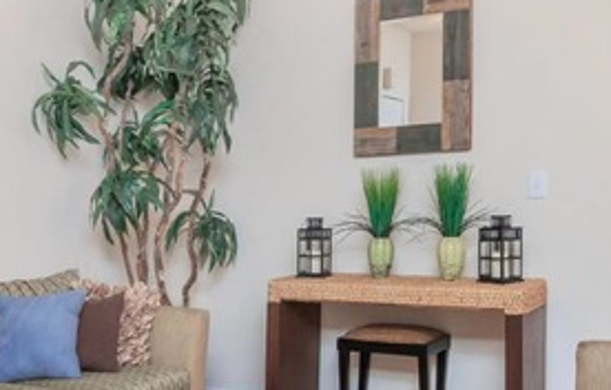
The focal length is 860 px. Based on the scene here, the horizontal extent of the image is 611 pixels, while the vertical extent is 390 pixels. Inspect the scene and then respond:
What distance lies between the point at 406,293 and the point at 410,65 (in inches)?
46.6

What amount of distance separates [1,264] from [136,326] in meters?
0.82

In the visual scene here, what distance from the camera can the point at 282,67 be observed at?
4.62 m

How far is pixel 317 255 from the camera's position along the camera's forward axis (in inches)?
166

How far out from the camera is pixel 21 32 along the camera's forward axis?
407 cm

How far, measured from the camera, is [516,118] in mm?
4089

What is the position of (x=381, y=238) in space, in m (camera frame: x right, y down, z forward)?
(0.35, 0.21, 4.15)

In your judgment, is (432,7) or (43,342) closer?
(43,342)

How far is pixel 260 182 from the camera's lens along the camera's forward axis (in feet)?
15.2

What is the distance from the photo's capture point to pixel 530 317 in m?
3.74

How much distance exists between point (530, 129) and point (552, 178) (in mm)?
242

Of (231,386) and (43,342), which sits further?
(231,386)

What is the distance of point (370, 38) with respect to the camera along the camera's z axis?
4361mm

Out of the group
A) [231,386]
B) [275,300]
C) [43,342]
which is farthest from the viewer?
[231,386]

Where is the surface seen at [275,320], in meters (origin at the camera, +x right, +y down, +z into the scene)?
(-0.14, 0.58, 4.01)

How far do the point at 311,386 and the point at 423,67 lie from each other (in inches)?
65.3

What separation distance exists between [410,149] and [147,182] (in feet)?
4.27

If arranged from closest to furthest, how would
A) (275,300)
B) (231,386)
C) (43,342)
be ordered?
(43,342) < (275,300) < (231,386)

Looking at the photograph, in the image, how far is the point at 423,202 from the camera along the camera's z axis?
4.25 metres

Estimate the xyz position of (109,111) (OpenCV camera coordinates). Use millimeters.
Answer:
(-1019, -431, 4423)

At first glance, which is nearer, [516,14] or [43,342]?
[43,342]

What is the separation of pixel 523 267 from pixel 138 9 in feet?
7.24

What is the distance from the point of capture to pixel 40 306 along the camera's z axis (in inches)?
134
